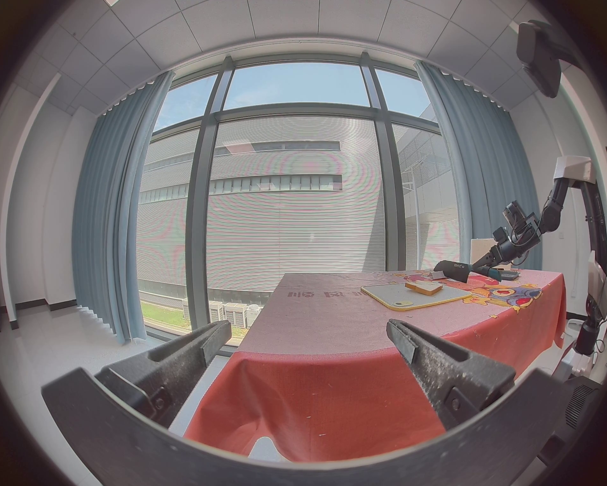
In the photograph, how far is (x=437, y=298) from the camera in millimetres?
305

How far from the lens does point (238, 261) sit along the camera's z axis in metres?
1.21

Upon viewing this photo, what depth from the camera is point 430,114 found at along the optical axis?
114.2 cm

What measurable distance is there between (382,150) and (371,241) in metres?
0.73

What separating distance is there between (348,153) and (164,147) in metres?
1.75

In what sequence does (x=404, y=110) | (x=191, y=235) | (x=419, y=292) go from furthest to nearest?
(x=404, y=110)
(x=191, y=235)
(x=419, y=292)

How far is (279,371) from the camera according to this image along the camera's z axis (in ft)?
0.49

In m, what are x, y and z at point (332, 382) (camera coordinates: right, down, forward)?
(0.032, 0.151, 0.146)

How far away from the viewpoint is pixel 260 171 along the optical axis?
1203 mm

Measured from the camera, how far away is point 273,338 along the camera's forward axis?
0.654ft

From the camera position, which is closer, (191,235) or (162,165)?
(191,235)

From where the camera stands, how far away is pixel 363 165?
1.19m

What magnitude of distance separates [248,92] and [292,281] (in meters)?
1.77

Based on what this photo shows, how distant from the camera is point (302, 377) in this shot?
14.7 centimetres

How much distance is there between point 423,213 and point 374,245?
19.37 inches

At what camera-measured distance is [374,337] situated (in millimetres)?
195

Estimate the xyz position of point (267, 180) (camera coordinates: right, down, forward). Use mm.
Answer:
(-276, -476, 1202)

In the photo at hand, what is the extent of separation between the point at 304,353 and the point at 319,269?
1.04m

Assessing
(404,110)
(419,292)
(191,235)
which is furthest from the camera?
(404,110)

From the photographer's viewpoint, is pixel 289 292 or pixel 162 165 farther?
pixel 162 165

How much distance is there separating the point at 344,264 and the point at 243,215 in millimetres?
841

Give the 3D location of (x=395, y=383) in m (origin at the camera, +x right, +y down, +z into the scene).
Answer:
(0.109, 0.167, 0.144)

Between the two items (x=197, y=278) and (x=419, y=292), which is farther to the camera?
(x=197, y=278)
